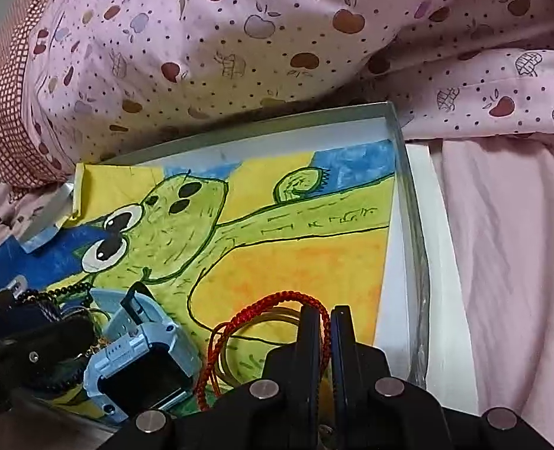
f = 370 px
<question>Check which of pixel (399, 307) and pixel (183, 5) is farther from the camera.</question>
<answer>Pixel (183, 5).</answer>
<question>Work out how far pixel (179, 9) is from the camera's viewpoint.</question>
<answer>Around 23.1 centimetres.</answer>
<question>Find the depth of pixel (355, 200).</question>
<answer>Around 23.3 centimetres.</answer>
